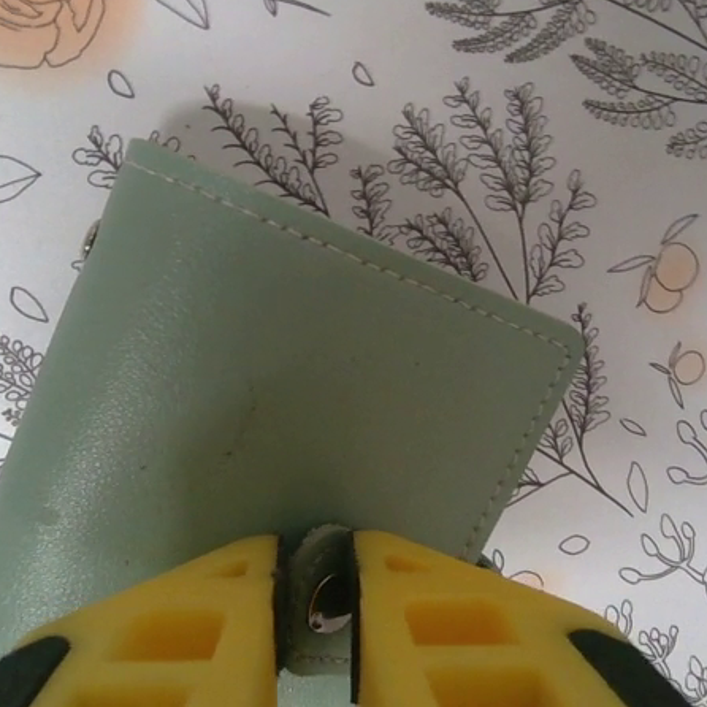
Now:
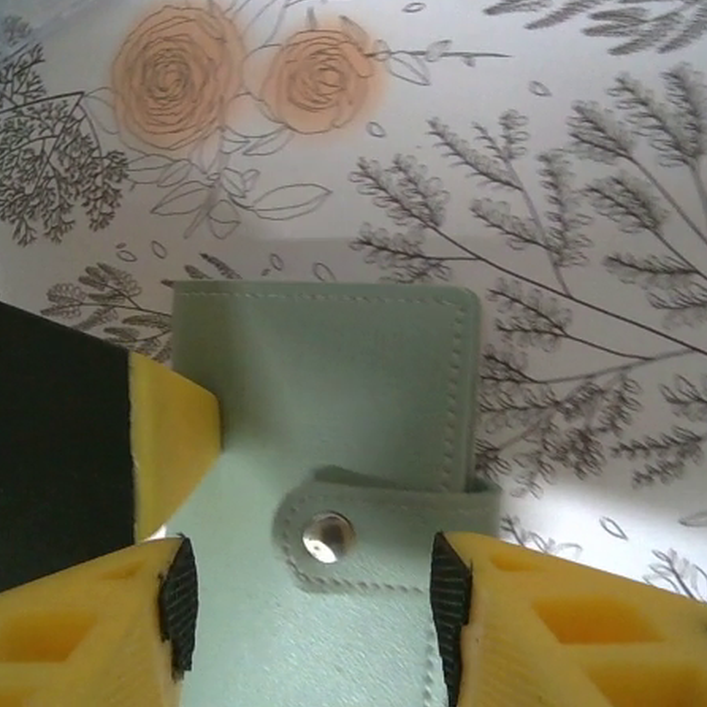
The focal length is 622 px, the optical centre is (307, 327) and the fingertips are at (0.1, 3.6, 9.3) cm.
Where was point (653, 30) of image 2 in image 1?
[503, 29]
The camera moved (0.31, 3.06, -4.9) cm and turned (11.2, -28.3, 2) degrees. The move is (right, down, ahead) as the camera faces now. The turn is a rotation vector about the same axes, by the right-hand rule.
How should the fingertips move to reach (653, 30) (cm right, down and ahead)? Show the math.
Same point in image 1: (503, 29)
Lens distortion: small
Corrected for the turn = (503, 29) rotated by (-11.2, 28.3, -2) degrees = (891, 83)
Shift in x = 891 − 653 = 238 px
Pixels from centre = 891 − 307 = 584 px
Depth = (focal length × move right − pixels from centre × move ahead) ÷ shift = (622 × 0.31 − 584 × (-4.9)) ÷ 238 = (192.82 − (-2861.6)) ÷ 238 = 3054.42 ÷ 238 = 12.8 cm
Right of the camera = (x − centre x) × depth ÷ focal length = (653 − 307) × 12.8 ÷ 622 = 7.1 cm
Down from the camera = (y − centre y) × depth ÷ focal length = (30 − 327) × 12.8 ÷ 622 = -6.1 cm
Offset = (right, down, depth) − fingertips = (7.1, -6.1, 12.8) − (0.1, 3.6, 9.3) = (7.0, -9.7, 3.5) cm
Would closing now pinch that exact spot? no
